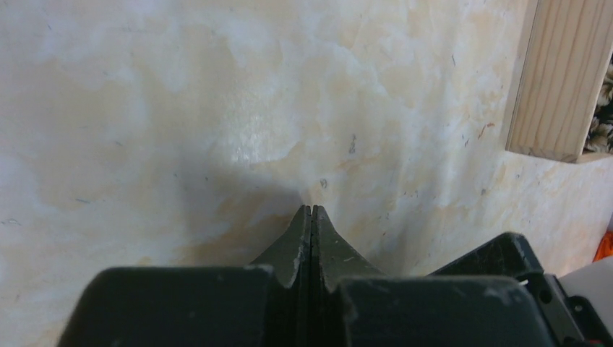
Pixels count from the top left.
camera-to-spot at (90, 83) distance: 10 cm
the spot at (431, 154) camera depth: 20 cm
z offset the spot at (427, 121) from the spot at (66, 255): 9 cm
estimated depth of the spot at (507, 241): 15 cm
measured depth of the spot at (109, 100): 10 cm
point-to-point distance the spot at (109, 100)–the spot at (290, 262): 8 cm
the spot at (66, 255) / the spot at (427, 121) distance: 19 cm
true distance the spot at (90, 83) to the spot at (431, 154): 18 cm
